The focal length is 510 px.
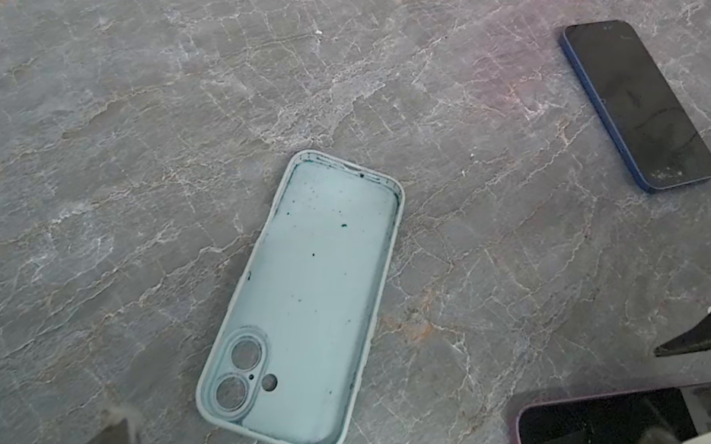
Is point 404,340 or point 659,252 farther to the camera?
point 659,252

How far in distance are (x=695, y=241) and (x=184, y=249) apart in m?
0.332

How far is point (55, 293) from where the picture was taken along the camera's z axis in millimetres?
276

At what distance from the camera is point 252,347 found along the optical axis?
0.277m

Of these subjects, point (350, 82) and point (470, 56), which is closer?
point (350, 82)

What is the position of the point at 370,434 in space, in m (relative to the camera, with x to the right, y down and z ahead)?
(0.009, 0.097, 0.269)

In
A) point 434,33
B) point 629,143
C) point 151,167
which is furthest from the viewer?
point 434,33

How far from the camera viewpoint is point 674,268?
1.085 feet

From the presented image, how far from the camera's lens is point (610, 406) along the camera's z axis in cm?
28.6

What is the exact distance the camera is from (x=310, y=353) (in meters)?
0.279

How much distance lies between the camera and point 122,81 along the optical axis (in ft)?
1.082

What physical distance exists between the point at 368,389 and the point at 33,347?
16.5cm

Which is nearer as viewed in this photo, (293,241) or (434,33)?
(293,241)

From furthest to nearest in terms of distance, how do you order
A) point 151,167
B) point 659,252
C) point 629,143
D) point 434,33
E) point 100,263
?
point 434,33 > point 629,143 > point 659,252 > point 151,167 > point 100,263

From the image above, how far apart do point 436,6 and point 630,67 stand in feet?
0.539

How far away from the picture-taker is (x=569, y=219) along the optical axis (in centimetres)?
33.5

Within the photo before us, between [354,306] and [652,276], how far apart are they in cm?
19.6

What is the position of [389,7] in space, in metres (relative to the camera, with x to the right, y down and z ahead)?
(0.029, -0.162, 0.392)

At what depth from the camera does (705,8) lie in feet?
1.487

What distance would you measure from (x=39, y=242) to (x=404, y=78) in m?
0.245

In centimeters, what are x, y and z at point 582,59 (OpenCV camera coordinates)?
(18.4, -12.3, 38.7)

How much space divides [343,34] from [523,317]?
0.736 feet

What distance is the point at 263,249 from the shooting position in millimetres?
298
